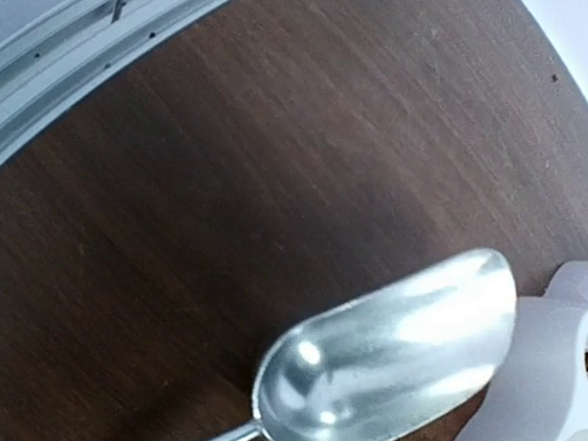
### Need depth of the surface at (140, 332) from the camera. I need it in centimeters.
15.7 cm

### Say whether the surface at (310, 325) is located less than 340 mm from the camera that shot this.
yes

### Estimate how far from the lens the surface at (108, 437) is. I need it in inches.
5.5 in

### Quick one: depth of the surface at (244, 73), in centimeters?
20.9 cm

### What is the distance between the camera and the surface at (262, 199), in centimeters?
19.7 cm

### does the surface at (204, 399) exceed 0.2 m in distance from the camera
no

